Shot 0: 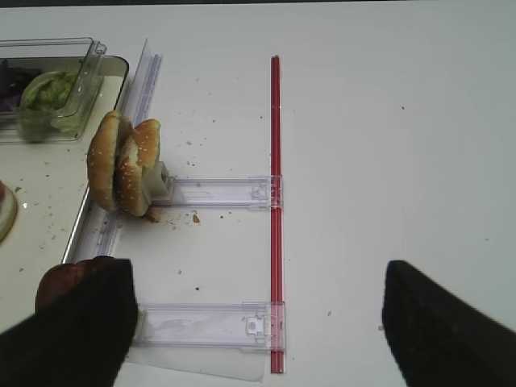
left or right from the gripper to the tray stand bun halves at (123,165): Left.
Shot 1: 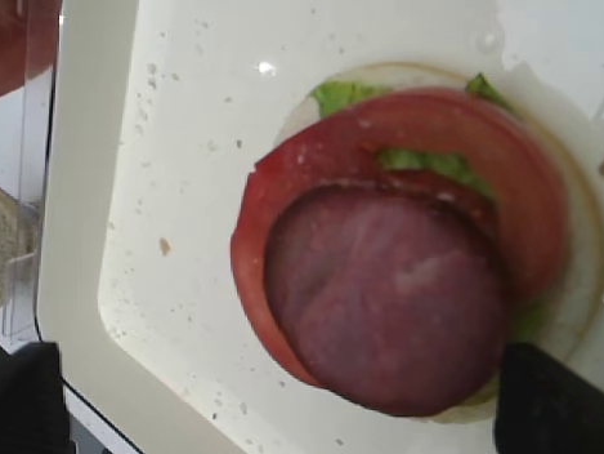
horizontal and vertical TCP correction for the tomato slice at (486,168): Right: 1.7 inches and up: 1.4 inches.
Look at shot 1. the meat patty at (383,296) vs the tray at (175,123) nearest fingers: The meat patty.
